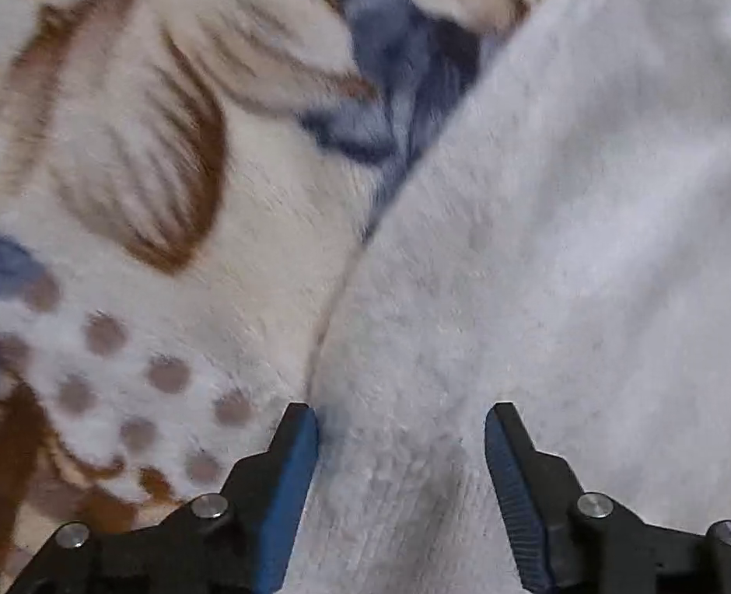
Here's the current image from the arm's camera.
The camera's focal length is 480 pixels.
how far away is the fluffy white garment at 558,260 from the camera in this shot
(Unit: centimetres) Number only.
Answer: 15.3
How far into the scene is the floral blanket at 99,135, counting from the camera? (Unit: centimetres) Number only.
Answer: 10.4
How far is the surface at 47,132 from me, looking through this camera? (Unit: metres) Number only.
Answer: 0.098
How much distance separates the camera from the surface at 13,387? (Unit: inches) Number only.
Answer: 3.8
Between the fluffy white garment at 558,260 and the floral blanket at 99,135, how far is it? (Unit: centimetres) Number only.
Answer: 14.6
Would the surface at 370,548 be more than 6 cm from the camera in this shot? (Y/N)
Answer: Y
